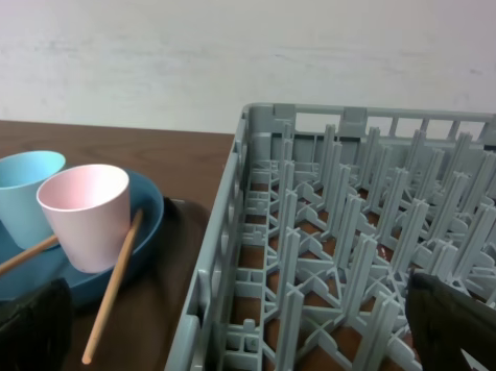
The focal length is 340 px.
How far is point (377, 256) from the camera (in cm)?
33.0
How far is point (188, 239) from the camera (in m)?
0.370
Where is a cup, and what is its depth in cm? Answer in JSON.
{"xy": [85, 194], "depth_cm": 32.8}
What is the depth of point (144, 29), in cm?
55.7
